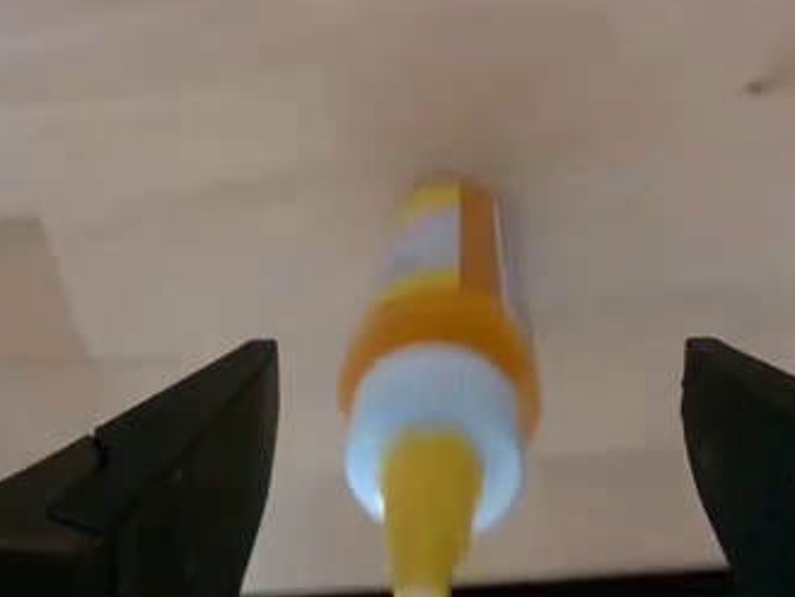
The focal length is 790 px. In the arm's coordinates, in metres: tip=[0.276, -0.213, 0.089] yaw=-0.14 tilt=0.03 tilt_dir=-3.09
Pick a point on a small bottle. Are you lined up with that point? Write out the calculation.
Small bottle: pixel (440, 392)
Spot straight below the gripper: (445, 283)
Gap right in the picture ≈ -0.002 m
Gap up in the picture ≈ -0.008 m
Picture right, in the arm's axes = (cos(yaw), sin(yaw)) = (cos(-0.14), sin(-0.14)) = (0.990, -0.140)
Picture up, in the arm's axes = (-sin(yaw), cos(yaw)) = (0.140, 0.990)
Move = gap right * picture right + gap up * picture up = -0.002 * (0.990, -0.140) + (-0.008) * (0.140, 0.990) = (-0.003, -0.008) m
Goal = tip + move = (0.276, -0.213) + (-0.003, -0.008) = (0.273, -0.221) m
Length of the move = sqrt((-0.003)^2 + (-0.008)^2) = 0.009 m
Lined up (within 0.02 m)? 0.009 < 0.02, so yes
